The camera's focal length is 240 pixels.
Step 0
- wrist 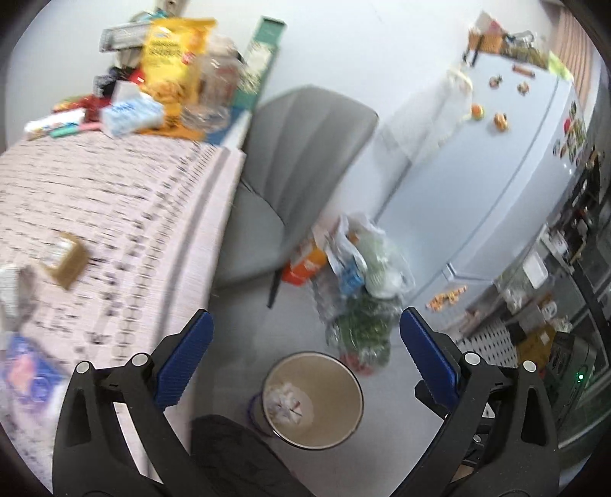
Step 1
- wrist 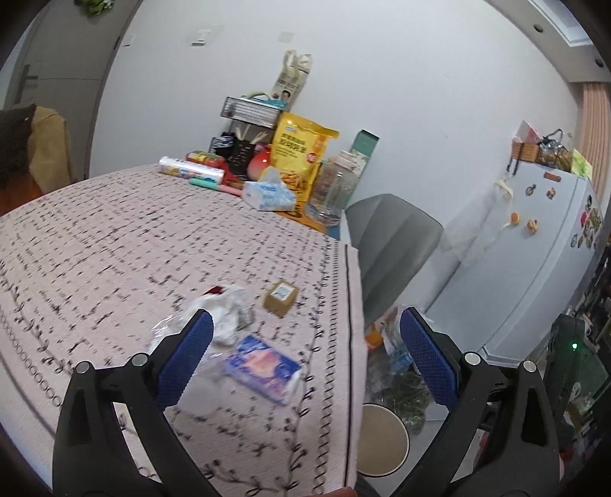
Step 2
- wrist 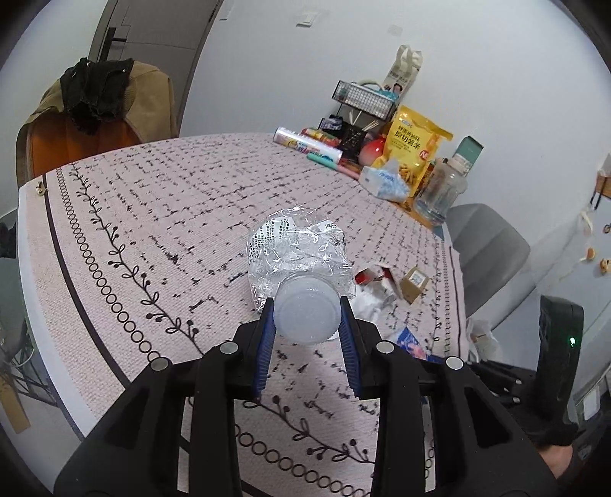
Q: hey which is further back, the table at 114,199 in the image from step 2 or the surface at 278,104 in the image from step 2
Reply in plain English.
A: The surface at 278,104 in the image from step 2 is further.
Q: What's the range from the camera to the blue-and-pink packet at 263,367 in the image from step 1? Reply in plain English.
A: Maybe 0.204 m.
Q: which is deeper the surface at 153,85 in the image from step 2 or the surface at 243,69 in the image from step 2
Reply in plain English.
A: the surface at 243,69 in the image from step 2
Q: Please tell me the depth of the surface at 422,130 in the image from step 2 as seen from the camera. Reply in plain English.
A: Approximately 0.645 m.
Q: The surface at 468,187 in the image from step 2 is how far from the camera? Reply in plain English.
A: Close to 0.850 m.
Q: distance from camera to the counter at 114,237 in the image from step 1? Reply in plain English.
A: I'd estimate 0.281 m.
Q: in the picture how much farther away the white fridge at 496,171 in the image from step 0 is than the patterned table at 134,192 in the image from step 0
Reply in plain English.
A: About 0.306 m further away.
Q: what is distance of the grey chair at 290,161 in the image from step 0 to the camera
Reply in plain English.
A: The camera is 0.764 m from the grey chair at 290,161 in the image from step 0.
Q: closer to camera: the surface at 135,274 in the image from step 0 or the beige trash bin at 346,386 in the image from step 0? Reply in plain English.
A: The surface at 135,274 in the image from step 0 is closer to the camera.
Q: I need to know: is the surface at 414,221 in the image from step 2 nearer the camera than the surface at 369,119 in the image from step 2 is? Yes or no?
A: yes
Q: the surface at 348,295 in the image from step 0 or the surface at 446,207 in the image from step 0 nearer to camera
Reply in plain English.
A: The surface at 446,207 in the image from step 0 is closest.
